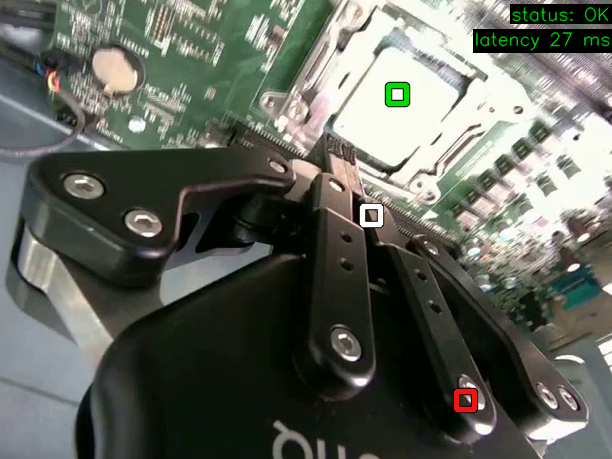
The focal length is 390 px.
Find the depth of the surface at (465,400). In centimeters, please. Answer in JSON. {"estimate_cm": 7.1}
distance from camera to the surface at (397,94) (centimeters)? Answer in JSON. {"estimate_cm": 16.4}
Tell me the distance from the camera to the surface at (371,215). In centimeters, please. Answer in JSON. {"estimate_cm": 12.6}
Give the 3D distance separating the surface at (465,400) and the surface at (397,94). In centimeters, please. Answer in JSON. {"estimate_cm": 12.9}
